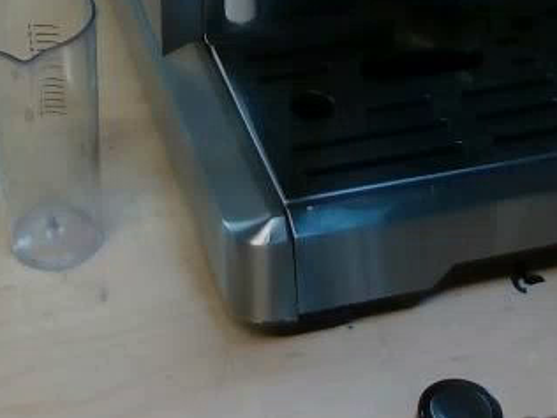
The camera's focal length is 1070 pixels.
What's the depth of the spot at pixel (23, 87) in this frame in cm? Use a full sentence. Seen from the camera, the spot at pixel (23, 87) lies at a depth of 36.6 centimetres.
quick q: the spot at pixel (261, 57) under 70 centimetres from the cam? yes
Distance from camera: which is greater, the spot at pixel (64, 97) or the spot at pixel (318, 80)? Use a full sentence. In terms of distance to the camera, between the spot at pixel (64, 97) and the spot at pixel (318, 80) the larger belongs to the spot at pixel (318, 80).
